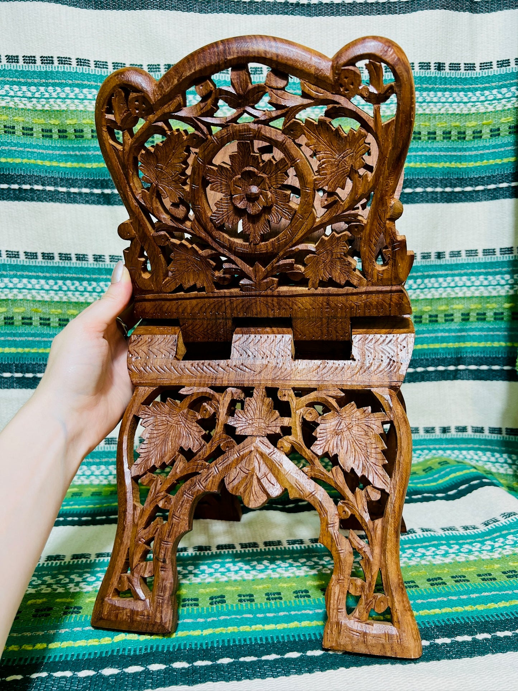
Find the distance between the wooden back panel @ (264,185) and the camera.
0.510 m

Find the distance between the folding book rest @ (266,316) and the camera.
0.544 m

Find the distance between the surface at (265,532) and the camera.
0.649 m

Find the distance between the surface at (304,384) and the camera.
0.535 m

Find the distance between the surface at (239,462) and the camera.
0.526 m

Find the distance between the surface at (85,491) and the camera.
0.737 m

